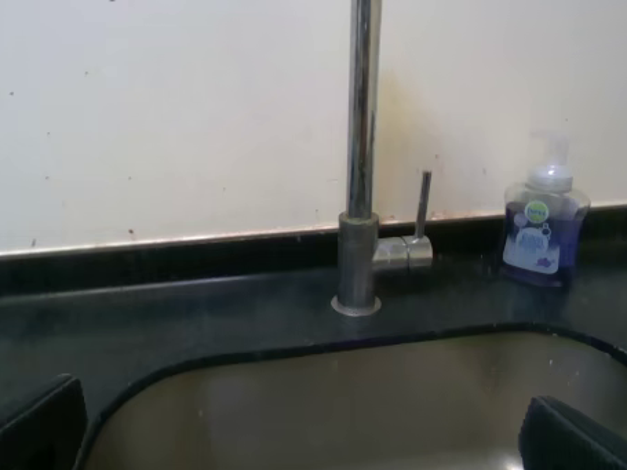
> How far should you strafe to line up with the soap bottle? In m, please. Reply in plain English.
Looks like 0.240 m right.
> Tell me the sideways offset of the faucet relative to the end effector. In m, please. Reply in plain English.
0.055 m right, more or less.
> Along the gripper's pointing direction, how far is the fingertip plane from the soap bottle? In m, please. Reply in plain English.
0.355 m or so.
> How far away does the faucet sit from the point where this was shot? In m, please. Reply in plain English.
0.406 m, roughly.
